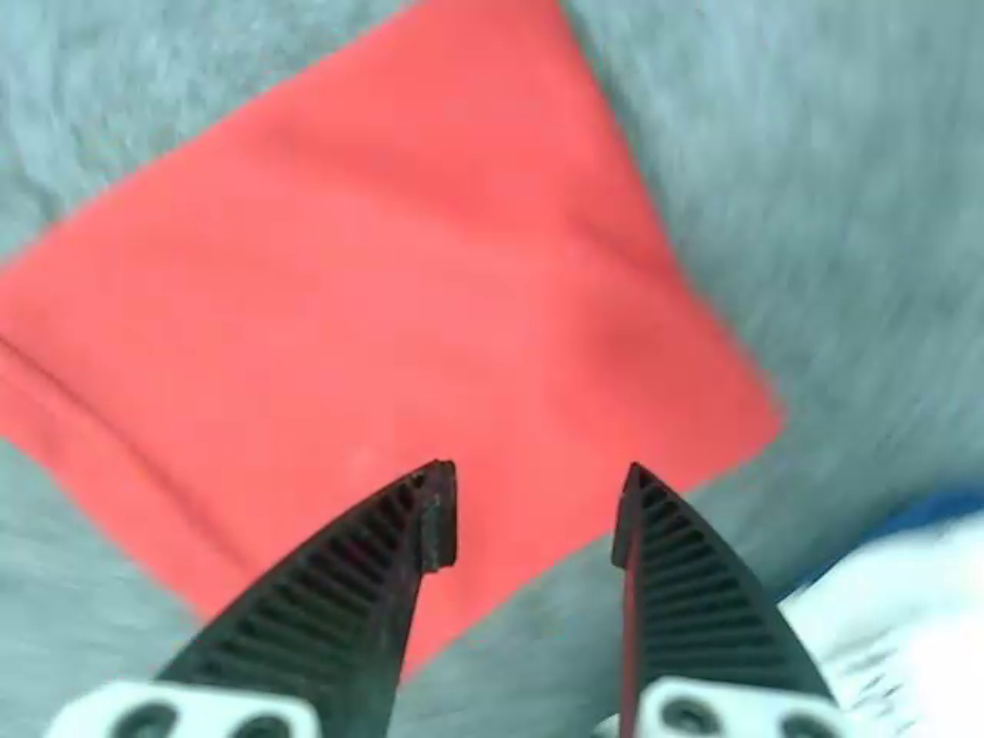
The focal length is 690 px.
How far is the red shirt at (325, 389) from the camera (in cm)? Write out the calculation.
Physical size ≈ 19.0 cm
Endpoints: (103, 526), (646, 194)
Size in pixels = √((646 - 103)² + (526 - 194)²) = 636 px
Depth = focal length × physical size / size in pixels = 690 × 19.0 / 636 = 20.6 cm
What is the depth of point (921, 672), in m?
0.192
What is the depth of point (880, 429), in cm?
22.0
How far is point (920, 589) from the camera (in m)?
0.198
